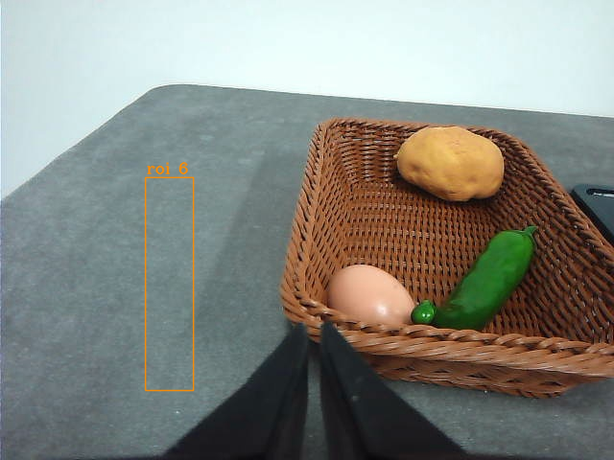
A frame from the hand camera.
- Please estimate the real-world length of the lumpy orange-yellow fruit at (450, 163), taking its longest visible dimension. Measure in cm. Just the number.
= 9.2
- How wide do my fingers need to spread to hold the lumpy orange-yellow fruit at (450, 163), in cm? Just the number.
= 6.5
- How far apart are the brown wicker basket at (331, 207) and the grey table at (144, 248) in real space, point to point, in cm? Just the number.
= 15.0
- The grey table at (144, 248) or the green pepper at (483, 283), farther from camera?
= grey table
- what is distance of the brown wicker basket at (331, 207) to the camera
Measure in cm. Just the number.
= 33.5
